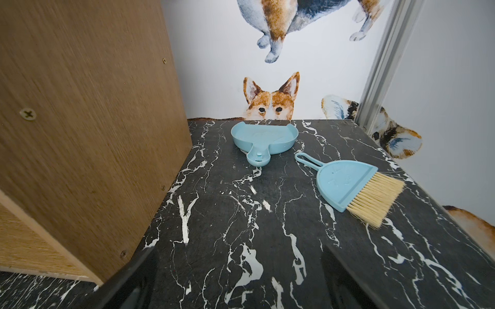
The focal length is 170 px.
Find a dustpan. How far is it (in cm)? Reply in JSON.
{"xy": [263, 139], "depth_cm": 37.4}
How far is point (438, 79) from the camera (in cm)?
30.9
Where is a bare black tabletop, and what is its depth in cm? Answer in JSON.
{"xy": [241, 214], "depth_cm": 24.7}
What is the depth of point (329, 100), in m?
0.470
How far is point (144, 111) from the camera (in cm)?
22.5
